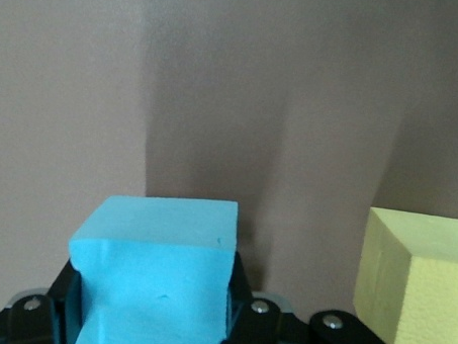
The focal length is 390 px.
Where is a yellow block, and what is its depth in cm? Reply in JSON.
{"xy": [428, 286], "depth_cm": 15.9}
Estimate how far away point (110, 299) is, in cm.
13.4
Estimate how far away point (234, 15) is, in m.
0.21
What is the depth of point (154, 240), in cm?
13.4
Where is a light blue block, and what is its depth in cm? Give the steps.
Location: (154, 257)
Endpoints: (82, 284), (226, 288)
Apparent span = √((226 − 82)² + (288 − 284)²) = 144 px
Physical span ≈ 5.0 cm
Depth = focal length × physical span / apparent span = 390 × 5.0 / 144 = 13.5 cm
